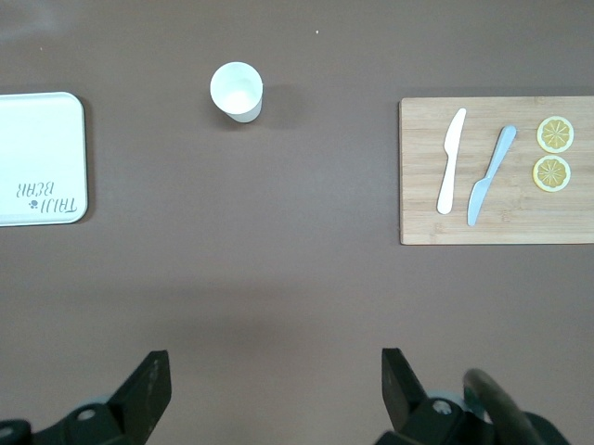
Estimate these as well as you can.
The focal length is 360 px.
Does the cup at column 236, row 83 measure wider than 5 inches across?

Nope.

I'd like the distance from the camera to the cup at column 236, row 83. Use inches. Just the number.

22.5

